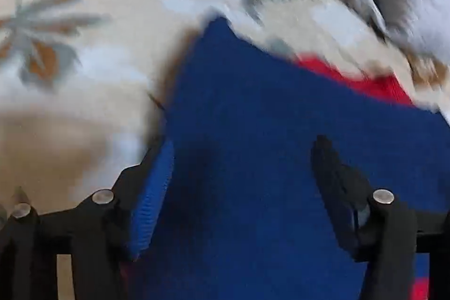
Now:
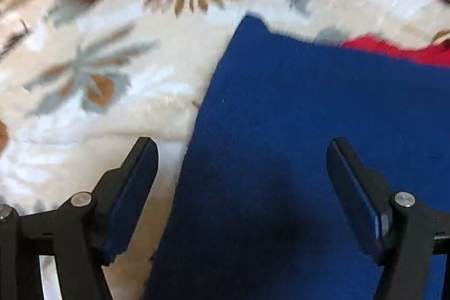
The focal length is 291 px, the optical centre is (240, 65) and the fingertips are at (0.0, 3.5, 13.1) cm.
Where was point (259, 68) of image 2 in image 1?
[226, 73]
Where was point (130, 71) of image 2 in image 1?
[78, 44]
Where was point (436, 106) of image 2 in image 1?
[369, 133]
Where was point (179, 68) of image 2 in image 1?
[134, 52]
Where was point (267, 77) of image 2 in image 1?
[233, 84]
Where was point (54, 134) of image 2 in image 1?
out of view
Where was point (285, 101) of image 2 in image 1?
[248, 110]
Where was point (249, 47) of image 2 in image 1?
[217, 48]
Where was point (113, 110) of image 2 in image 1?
[59, 88]
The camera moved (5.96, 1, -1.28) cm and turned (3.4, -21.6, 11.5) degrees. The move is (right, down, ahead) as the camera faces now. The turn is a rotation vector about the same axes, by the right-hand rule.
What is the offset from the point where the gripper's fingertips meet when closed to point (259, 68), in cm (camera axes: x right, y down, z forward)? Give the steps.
In image 1: (226, 73)
Lens distortion: small
Corrected for the turn = (226, 73) rotated by (-3.4, 21.6, -11.5) degrees = (343, 83)
Parallax in x = 343 - 259 = 84 px
Pixels from centre = 343 - 240 = 103 px
Depth = (focal length · move right - pixels from centre · move ahead) / parallax = (291 · 5.96 - 103 · (-1.28)) / 84 = (1734.36 - (-131.84)) / 84 = 1866.2 / 84 = 22.2 cm
Right of the camera = (x - centre x) · depth / focal length = (259 - 240) · 22.2 / 291 = 1.4 cm
Down from the camera = (y - centre y) · depth / focal length = (68 - 65) · 22.2 / 291 = 0.2 cm
From the fingertips = (right, down, depth) - fingertips = (1.4, 0.2, 22.2) - (0.0, 3.5, 13.1) = (1.4, -3.3, 9.1) cm
Between the fingers? no
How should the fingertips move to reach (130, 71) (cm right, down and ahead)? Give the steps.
In image 1: (78, 44)
Lens distortion: too large to triangulate
Estimated depth ≈ 26.7 cm
Right of the camera ≈ -10.6 cm
Down from the camera ≈ 0.5 cm
From the fingertips = (right, down, depth) - fingertips = (-10.6, 0.5, 26.7) - (0.0, 3.5, 13.1) = (-10.6, -3.0, 13.6) cm
Between the fingers? no
